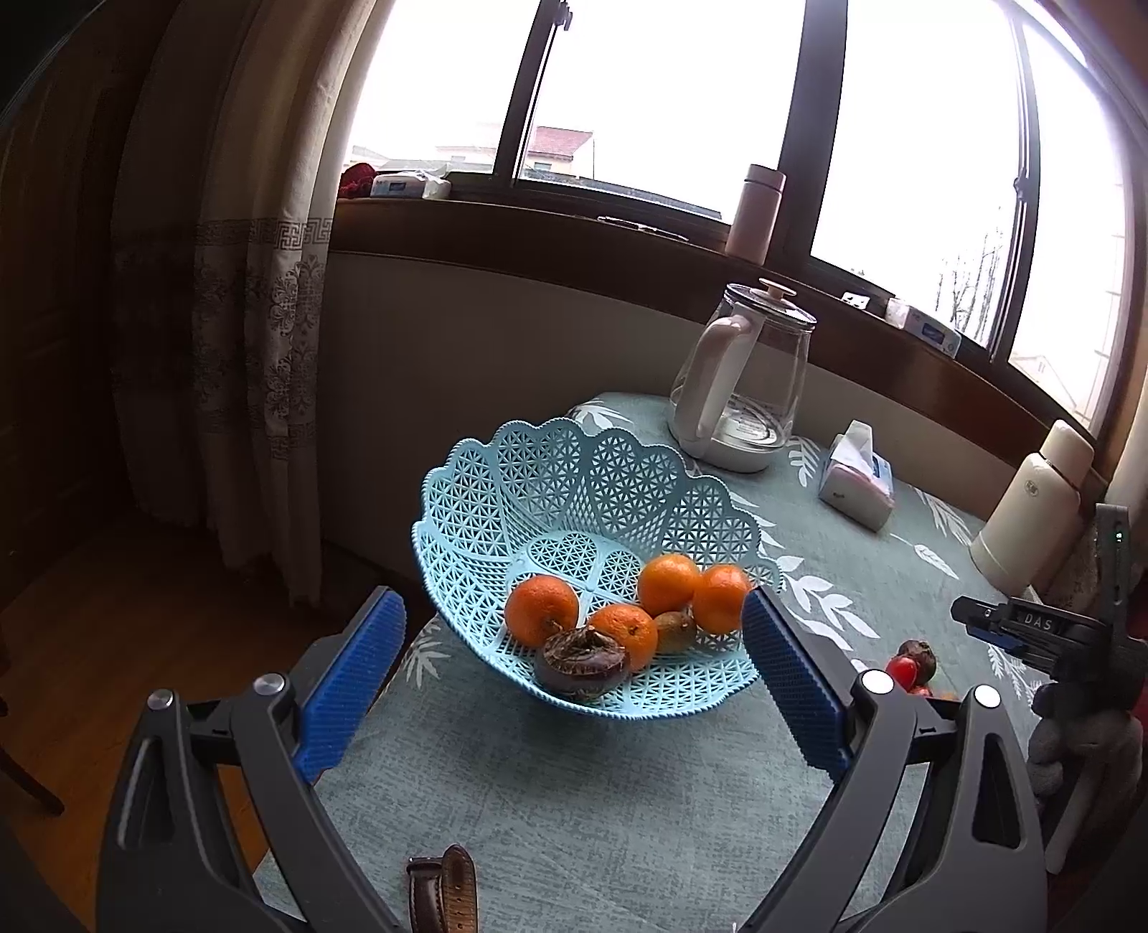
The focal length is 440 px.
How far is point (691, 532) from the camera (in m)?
0.309
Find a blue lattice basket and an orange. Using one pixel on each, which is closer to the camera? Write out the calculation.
Blue lattice basket: pixel (556, 500), depth ≈ 31.7 cm
Orange: pixel (539, 610), depth ≈ 21.4 cm
Comparison: 21.4 < 31.7
Closer: orange
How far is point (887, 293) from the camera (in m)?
0.629
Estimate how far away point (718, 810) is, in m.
0.161
